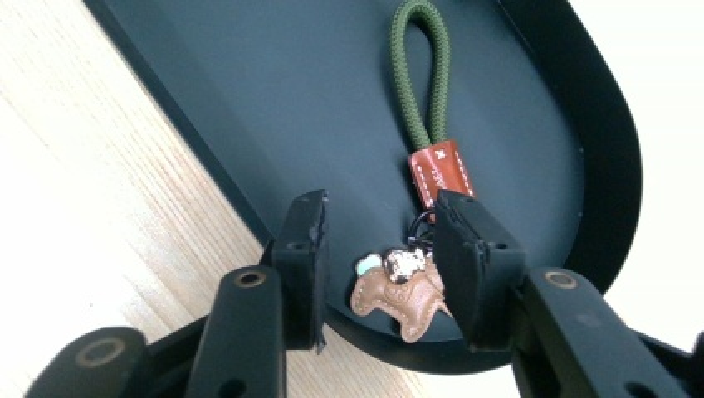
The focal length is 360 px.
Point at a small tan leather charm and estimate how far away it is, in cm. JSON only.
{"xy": [412, 299], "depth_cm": 15.6}
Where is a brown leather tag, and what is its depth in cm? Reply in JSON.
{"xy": [439, 169], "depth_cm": 15.9}
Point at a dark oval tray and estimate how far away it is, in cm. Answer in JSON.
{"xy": [264, 72], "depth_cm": 16.1}
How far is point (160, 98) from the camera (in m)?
0.16
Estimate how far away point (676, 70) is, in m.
0.18
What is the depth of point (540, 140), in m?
0.17
